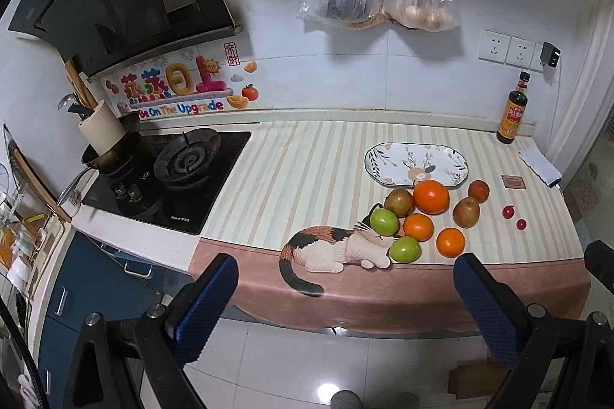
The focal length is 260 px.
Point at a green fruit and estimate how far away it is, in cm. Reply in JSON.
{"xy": [405, 249], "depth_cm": 48.9}
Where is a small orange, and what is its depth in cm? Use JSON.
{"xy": [450, 241], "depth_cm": 49.0}
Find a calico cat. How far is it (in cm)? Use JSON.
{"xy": [320, 247], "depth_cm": 54.7}
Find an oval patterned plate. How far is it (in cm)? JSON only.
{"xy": [396, 164], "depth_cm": 69.5}
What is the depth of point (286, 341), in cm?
104.7
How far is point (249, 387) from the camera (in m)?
0.878
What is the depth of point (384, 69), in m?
0.709
